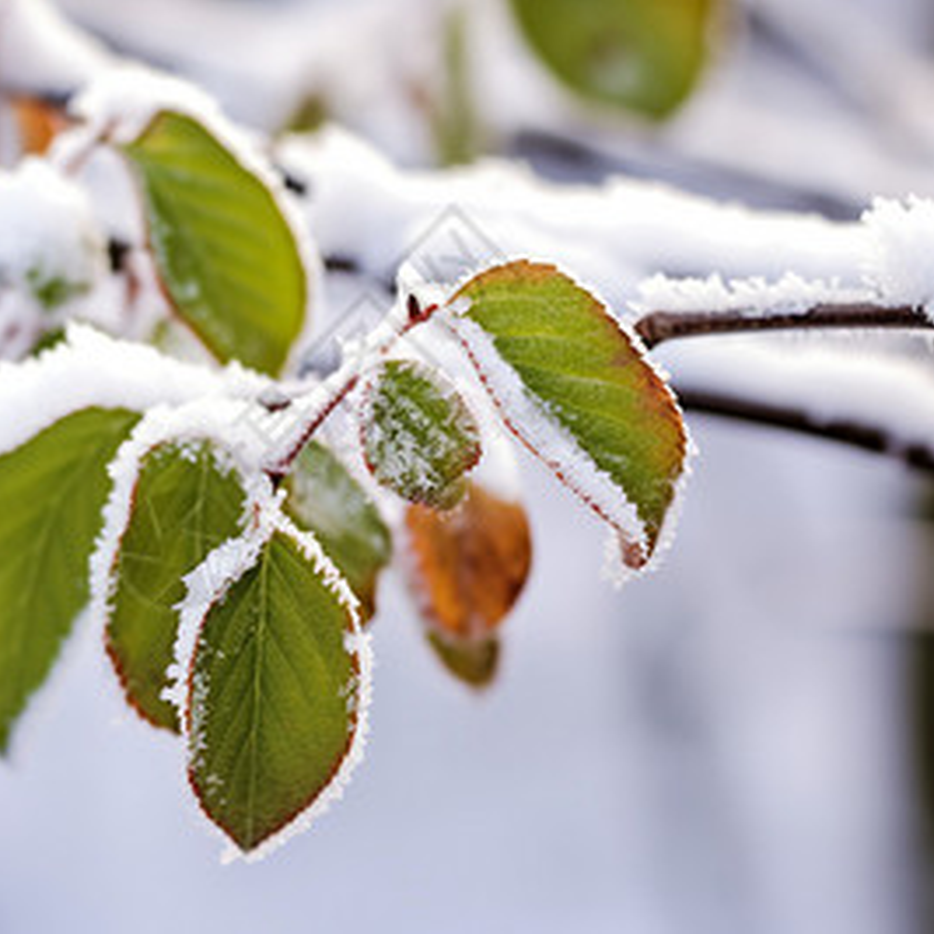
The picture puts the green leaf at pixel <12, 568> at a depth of 26.3 centimeters.
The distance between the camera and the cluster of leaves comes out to 23.7 centimeters.
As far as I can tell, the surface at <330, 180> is 29.4 centimeters from the camera.
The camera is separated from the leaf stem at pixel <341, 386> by 23.5 centimeters.
